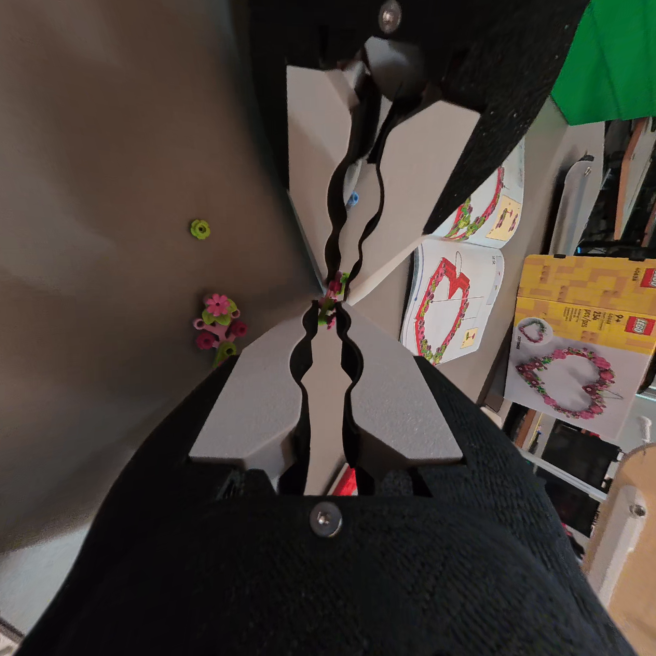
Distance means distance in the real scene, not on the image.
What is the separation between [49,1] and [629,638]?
0.633 m

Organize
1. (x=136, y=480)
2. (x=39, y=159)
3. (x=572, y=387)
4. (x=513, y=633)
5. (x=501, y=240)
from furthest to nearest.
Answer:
(x=572, y=387)
(x=501, y=240)
(x=39, y=159)
(x=136, y=480)
(x=513, y=633)

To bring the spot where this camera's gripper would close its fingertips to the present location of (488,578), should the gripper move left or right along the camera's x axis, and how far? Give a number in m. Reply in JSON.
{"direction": "right", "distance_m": 0.025}

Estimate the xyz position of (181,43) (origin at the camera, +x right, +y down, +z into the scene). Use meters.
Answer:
(-0.053, -0.102, 0.099)

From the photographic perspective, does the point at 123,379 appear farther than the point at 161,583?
Yes

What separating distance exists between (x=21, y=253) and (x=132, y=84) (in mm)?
67

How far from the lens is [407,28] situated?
0.073m

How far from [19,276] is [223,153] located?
3.30 inches

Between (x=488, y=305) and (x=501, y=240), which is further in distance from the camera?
(x=488, y=305)

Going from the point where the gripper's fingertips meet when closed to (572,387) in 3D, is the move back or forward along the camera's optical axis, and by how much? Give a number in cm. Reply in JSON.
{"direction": "forward", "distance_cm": 23.5}

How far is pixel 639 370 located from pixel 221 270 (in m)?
0.471

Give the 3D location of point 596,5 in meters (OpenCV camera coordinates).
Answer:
(0.187, -0.225, 0.192)

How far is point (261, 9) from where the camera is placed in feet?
0.274

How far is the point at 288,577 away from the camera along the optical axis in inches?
1.70

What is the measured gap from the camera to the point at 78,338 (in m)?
0.100

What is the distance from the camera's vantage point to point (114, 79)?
0.091 metres

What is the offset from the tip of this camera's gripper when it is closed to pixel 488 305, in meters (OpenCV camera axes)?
(0.186, -0.013, 0.166)

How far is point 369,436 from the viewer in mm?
69

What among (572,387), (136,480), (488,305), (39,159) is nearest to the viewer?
(136,480)

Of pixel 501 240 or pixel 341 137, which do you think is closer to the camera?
pixel 341 137

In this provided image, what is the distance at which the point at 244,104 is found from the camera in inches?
4.59

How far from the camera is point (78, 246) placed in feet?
0.310

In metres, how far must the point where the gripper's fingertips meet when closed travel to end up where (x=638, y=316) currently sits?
0.382

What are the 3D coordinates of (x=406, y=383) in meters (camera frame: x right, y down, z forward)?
(0.024, 0.017, 0.084)

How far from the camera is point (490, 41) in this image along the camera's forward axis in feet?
0.230

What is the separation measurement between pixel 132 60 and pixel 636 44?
36.4cm

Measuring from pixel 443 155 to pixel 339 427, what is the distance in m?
0.180
